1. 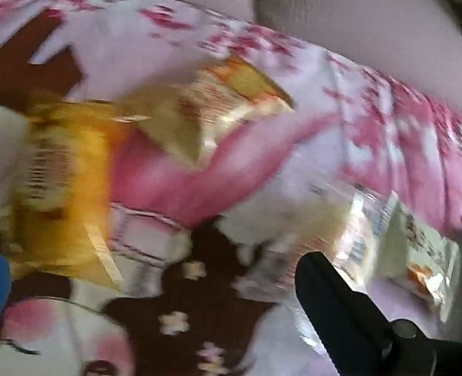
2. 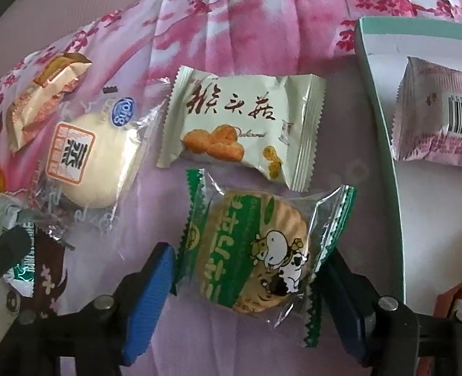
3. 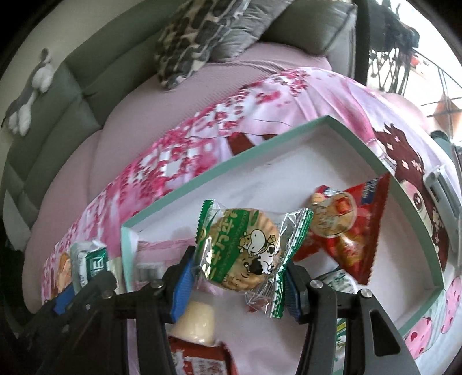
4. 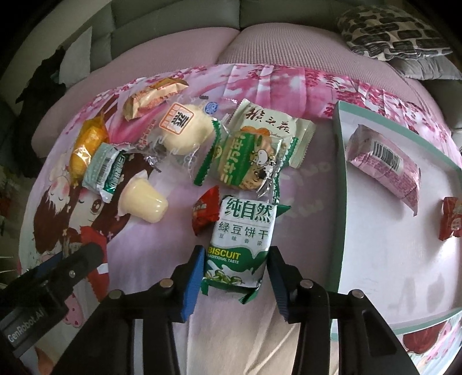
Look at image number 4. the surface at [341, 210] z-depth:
5 inches
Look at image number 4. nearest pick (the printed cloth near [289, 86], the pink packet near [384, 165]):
The pink packet
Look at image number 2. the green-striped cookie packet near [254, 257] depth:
4 inches
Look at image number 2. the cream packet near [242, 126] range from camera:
5 inches
